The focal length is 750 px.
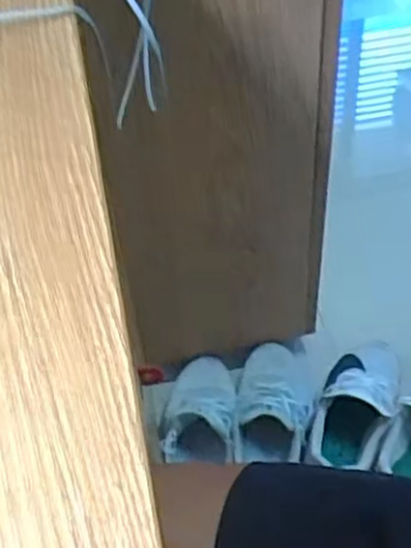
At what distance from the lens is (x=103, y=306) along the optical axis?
0.26 metres

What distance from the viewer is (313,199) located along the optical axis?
1.03 meters

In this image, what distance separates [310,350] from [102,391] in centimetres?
90.2

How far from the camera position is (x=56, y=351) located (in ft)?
0.82

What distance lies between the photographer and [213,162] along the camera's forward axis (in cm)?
89.9

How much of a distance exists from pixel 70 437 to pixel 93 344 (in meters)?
0.04

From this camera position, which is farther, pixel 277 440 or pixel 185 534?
pixel 277 440

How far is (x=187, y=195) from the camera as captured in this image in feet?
3.05

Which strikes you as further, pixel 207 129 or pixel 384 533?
pixel 207 129

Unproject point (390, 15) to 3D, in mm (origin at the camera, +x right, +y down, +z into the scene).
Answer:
(481, -671, 1996)

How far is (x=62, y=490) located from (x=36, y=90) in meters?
0.21

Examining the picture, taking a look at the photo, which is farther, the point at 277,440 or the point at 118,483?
the point at 277,440

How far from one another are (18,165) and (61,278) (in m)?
0.07

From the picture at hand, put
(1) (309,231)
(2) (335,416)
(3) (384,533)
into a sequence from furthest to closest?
(1) (309,231) > (2) (335,416) > (3) (384,533)

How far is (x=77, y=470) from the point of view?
8.70 inches

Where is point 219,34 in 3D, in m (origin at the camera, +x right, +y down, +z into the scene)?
(0.013, -0.232, 0.744)

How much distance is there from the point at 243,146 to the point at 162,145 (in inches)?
3.80

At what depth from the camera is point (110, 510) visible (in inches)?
8.33

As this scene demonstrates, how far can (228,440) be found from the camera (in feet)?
3.20

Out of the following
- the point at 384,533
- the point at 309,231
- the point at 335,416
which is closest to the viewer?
the point at 384,533

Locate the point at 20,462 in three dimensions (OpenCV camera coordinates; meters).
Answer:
(-0.055, 0.056, 0.223)

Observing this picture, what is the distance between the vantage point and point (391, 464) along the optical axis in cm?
94.4

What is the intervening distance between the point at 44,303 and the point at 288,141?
69.8cm
